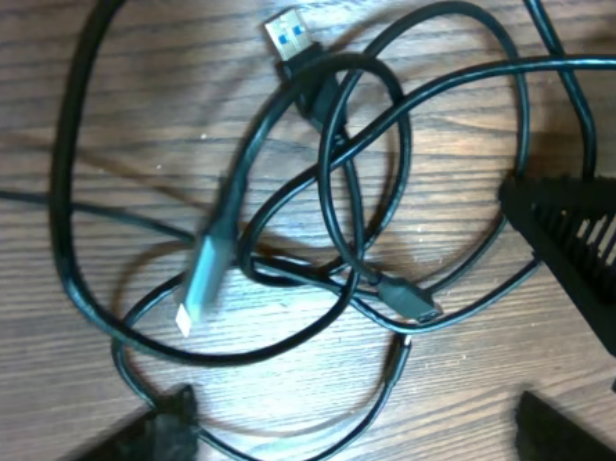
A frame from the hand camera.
[request] After a quarter turn counterclockwise, is the small connector @ (411, 299) above or below the blue-tipped USB plug @ (288, 32)?
[reply] Above.
[request] If the blue-tipped USB plug @ (288, 32) and the small connector @ (411, 299) were packed into a tray keeping their left-to-right order from the photo, which end would the blue-tipped USB plug @ (288, 32) go in, left or right?
[reply] Left.
